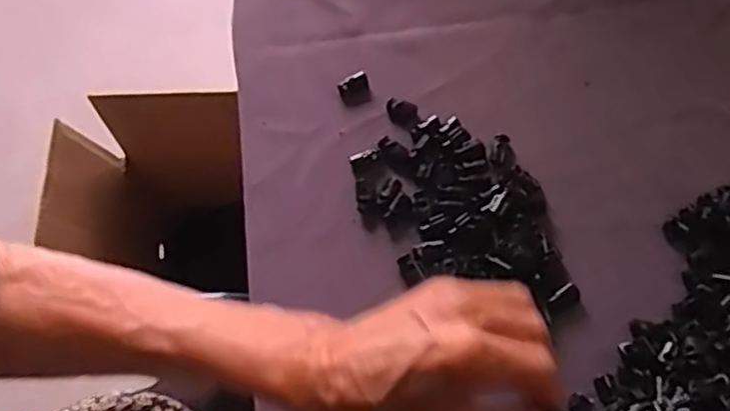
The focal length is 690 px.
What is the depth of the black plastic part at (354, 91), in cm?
47.6
